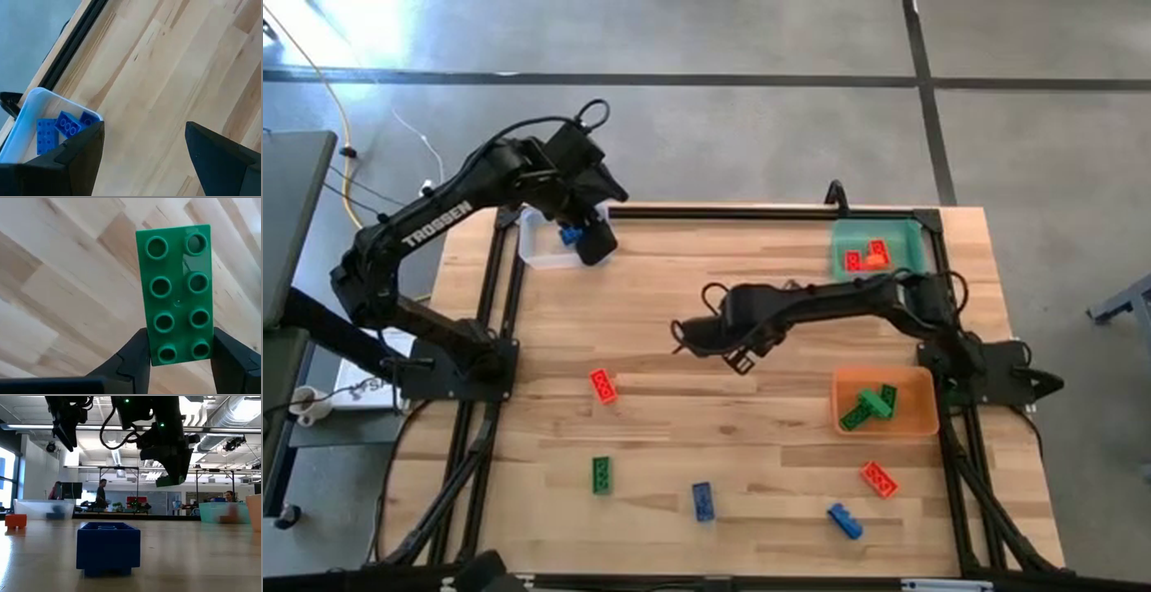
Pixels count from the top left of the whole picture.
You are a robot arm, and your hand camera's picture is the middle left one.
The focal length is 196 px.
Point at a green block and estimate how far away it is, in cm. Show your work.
Location: (173, 290)
Opposite edges: (172, 227), (185, 362)
Size in pixels = √((185 − 172)² + (362 − 227)²) = 136 px
Actual size ≈ 5.8 cm
Distance = focal length × actual size / size in pixels = 196 × 5.8 / 136 = 8.4 cm
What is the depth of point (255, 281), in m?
0.294
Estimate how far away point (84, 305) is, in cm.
18.6
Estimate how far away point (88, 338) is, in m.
0.194
